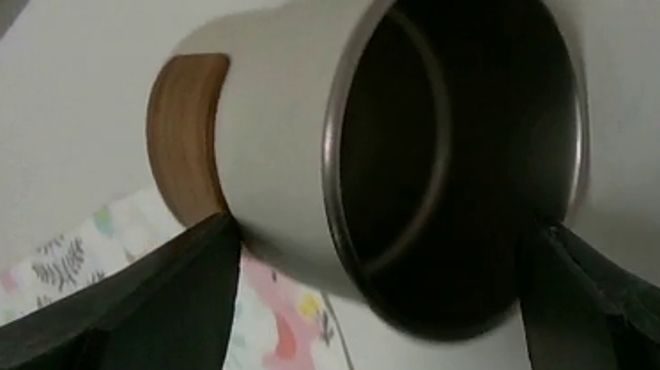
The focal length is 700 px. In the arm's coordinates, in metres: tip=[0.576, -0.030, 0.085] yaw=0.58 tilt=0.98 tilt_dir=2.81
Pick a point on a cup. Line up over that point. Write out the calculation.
Cup: at (275, 128)
Spot straight below the gripper: (376, 223)
Error right in the picture ~ -0.003 m
Error up in the picture ~ 0.023 m
Picture right, in the arm's axes = (cos(yaw), sin(yaw)) = (cos(0.58), sin(0.58)) = (0.836, 0.548)
Picture up, in the arm's axes = (-sin(yaw), cos(yaw)) = (-0.548, 0.836)
Move = error right * picture right + error up * picture up = -0.003 * (0.836, 0.548) + 0.023 * (-0.548, 0.836) = (-0.015, 0.018) m
Goal = tip + move = (0.576, -0.030) + (-0.015, 0.018) = (0.561, -0.012) m
Length of the move = sqrt((-0.015)**2 + 0.018**2) = 0.023 m
Lined up to begin with (within 0.02 m)? 0.023 >= 0.02, so no
